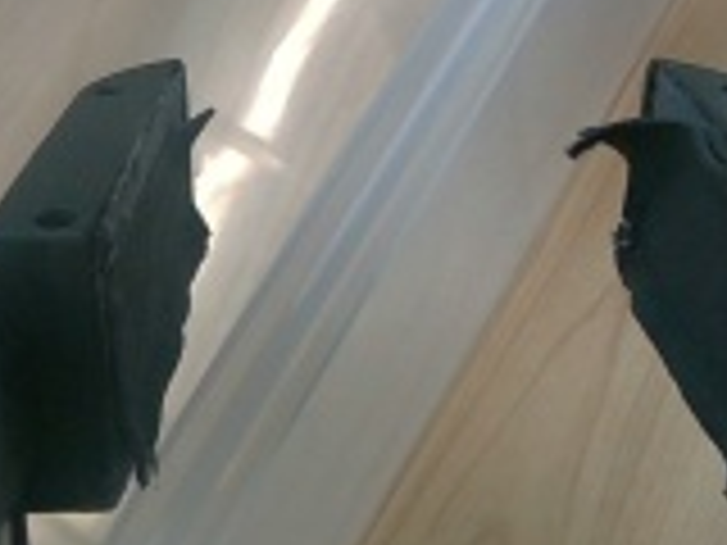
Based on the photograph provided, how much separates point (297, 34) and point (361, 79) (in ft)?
0.062

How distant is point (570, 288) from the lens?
185mm

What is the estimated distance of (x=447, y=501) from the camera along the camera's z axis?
180 millimetres

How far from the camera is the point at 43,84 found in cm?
22.0

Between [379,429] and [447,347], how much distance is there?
1.9 centimetres

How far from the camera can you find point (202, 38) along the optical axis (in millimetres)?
215

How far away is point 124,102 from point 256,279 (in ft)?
0.326

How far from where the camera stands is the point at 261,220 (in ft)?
0.659

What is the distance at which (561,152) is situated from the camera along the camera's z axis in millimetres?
189

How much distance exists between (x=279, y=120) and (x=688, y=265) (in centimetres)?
12.1

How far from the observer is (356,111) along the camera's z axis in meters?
0.203

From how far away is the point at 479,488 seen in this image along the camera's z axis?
0.180 meters

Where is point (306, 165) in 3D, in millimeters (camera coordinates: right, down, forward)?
(-12, -22, 202)

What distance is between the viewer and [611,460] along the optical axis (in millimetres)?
176

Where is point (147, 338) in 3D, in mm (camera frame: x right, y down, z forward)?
(-20, 6, 90)

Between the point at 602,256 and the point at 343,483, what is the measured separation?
0.063 metres

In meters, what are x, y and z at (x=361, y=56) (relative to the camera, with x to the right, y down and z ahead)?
(-0.001, -0.046, 0.206)
